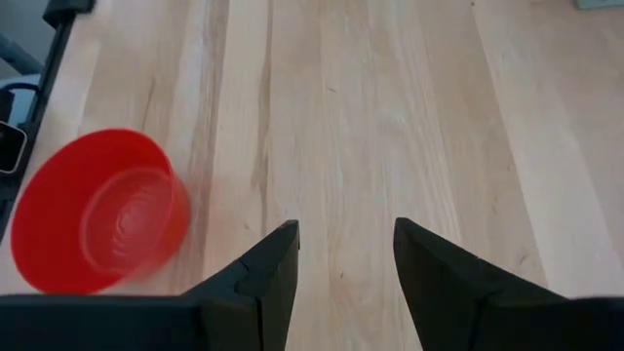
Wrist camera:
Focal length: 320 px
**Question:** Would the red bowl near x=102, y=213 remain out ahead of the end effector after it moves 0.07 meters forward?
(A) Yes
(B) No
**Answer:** (A) Yes

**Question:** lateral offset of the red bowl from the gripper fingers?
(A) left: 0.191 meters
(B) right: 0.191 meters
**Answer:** (A) left: 0.191 meters

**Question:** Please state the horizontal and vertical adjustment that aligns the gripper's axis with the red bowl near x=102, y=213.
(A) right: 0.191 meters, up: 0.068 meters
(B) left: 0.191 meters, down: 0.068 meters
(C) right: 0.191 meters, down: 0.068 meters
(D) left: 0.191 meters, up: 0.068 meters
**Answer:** (B) left: 0.191 meters, down: 0.068 meters

